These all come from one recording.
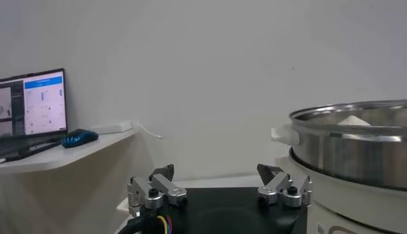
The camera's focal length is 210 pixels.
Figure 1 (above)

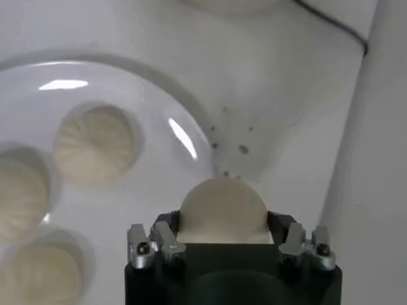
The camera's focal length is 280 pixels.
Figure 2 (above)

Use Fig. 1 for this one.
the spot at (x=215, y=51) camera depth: 26.4 inches
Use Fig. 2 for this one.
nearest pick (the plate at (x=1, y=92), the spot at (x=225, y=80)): the plate at (x=1, y=92)
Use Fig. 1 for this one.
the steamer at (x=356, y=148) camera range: 10.0 inches
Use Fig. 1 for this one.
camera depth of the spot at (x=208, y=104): 27.5 inches
